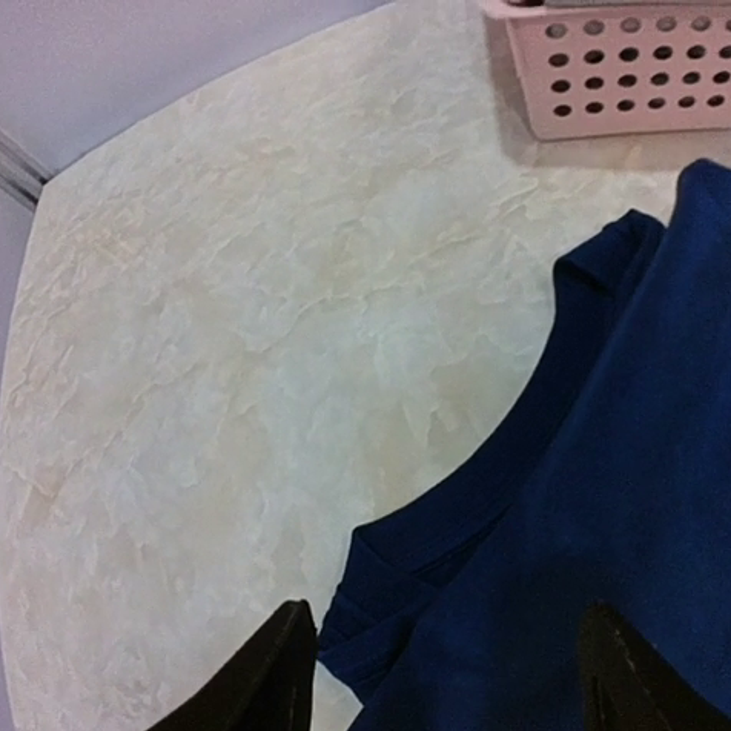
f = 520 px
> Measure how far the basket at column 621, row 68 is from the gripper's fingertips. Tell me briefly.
Distance is 21.2 centimeters.
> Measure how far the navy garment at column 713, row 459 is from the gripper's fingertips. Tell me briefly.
Distance is 10.6 centimeters.
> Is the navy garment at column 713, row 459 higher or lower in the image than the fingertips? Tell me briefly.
The navy garment at column 713, row 459 is higher in the image.
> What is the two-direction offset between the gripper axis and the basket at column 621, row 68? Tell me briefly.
It's 7.3 centimeters to the right and 11.9 centimeters up.
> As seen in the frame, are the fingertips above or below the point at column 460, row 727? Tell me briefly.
The fingertips appear above the point at column 460, row 727 in the frame.
